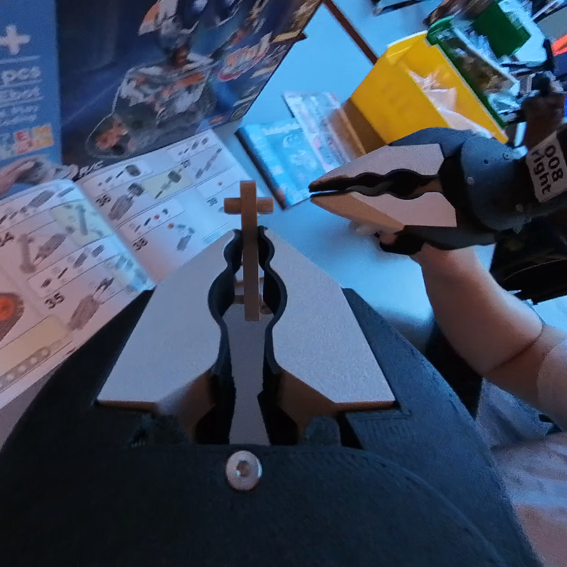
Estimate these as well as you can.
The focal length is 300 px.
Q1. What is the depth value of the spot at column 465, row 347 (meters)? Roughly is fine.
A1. 0.43

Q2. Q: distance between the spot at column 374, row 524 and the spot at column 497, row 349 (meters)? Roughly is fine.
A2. 0.45

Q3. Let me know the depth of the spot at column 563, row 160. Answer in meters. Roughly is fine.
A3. 0.21

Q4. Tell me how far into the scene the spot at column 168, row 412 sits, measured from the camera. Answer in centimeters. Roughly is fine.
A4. 6

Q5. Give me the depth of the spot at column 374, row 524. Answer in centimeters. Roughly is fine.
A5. 5

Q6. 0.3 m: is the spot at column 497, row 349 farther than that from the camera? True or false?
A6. True

